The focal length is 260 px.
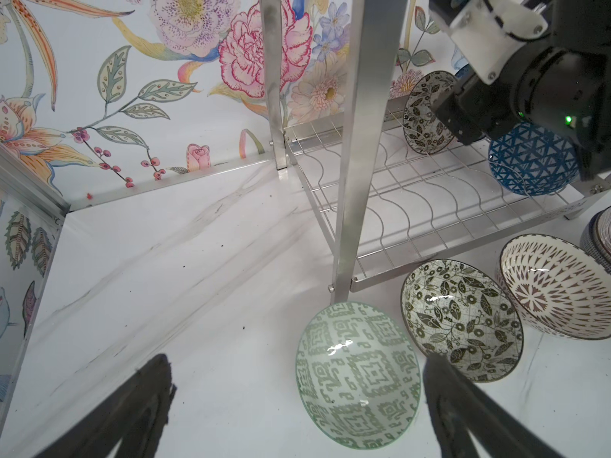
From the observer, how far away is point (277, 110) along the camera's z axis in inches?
15.61

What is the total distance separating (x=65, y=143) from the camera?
410 millimetres

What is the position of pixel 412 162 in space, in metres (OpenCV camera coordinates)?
(0.174, -0.102, 0.423)

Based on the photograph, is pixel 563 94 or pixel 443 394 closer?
pixel 443 394

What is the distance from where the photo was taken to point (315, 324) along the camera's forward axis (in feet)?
0.926

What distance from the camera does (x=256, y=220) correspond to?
1.389 feet

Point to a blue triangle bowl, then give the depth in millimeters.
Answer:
(529, 162), 370 millimeters

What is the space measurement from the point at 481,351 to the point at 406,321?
90 millimetres

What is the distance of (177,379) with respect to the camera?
0.304 meters

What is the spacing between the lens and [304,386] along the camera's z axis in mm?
255

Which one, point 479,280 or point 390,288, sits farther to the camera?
point 390,288

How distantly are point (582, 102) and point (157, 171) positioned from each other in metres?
0.576

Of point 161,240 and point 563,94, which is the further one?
point 161,240

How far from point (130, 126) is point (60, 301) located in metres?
0.274

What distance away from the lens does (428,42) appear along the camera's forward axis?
49.0 centimetres

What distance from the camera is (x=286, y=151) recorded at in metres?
0.453

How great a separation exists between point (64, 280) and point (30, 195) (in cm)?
17.2

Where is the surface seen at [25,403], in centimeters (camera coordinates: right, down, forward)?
(-32.7, 19.1, 29.6)
